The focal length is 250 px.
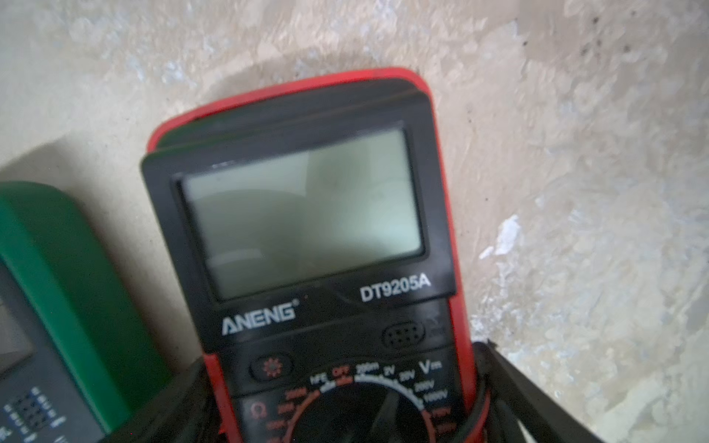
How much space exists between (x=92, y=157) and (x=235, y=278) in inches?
3.31

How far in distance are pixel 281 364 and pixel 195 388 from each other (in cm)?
2.8

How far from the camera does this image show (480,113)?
9.9cm

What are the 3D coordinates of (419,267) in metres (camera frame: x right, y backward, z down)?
(0.020, -0.073, 0.013)

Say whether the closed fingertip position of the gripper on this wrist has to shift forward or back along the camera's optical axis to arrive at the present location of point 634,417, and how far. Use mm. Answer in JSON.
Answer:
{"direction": "forward", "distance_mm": 24}

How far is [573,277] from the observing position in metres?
0.110

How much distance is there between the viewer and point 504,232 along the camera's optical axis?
4.18 inches

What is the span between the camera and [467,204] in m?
0.104

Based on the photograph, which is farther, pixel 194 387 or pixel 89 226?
pixel 89 226

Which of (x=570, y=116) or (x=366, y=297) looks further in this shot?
(x=570, y=116)

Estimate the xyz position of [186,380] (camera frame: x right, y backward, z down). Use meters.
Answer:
(-0.050, -0.076, 0.046)

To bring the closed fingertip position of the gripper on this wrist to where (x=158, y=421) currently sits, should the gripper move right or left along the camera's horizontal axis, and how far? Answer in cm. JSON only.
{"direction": "left", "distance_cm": 5.0}

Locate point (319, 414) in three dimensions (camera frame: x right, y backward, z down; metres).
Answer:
(-0.009, -0.077, 0.056)

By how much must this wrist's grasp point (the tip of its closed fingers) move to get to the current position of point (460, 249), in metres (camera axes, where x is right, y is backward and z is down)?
(0.047, -0.012, -0.039)

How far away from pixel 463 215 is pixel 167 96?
0.413 feet

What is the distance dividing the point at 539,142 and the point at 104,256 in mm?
182

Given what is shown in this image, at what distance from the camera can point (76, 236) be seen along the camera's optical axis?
0.093 metres

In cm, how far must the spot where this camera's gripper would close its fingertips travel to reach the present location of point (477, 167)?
8.8

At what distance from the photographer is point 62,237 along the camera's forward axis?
0.288 feet

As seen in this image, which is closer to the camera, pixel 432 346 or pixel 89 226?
pixel 432 346

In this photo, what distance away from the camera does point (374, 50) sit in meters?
0.095

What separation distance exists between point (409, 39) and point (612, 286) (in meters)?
0.133

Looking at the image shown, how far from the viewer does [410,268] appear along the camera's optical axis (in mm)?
72

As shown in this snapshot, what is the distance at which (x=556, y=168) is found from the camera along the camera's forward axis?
0.103 metres

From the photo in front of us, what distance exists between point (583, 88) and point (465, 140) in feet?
0.164
